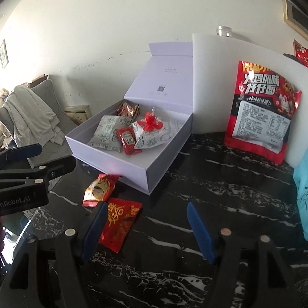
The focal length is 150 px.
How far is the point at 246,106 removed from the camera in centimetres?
25.2

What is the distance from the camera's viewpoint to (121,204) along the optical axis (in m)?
0.201

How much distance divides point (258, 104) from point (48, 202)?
358mm

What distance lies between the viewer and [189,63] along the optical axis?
0.388 meters

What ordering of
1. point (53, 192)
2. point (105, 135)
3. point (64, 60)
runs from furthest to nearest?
1. point (64, 60)
2. point (105, 135)
3. point (53, 192)

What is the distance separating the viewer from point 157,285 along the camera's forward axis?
12.4cm

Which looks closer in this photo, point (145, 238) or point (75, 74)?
point (145, 238)

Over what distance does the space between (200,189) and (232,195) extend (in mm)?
59

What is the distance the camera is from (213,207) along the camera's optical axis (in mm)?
204

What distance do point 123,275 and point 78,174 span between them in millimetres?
216

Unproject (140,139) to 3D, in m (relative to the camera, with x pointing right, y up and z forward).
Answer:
(-0.026, 0.028, 0.287)

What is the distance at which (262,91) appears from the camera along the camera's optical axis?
8.38 inches

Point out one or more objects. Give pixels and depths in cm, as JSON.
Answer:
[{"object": "red packet", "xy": [120, 223], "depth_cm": 17.7}]

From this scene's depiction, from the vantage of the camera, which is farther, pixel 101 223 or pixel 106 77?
pixel 106 77

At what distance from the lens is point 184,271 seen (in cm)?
13.7

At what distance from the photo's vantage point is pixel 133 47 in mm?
533

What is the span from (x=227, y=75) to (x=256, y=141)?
0.525ft

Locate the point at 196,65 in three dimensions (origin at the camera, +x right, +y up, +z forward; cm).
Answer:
(9.0, 18.7, 25.8)
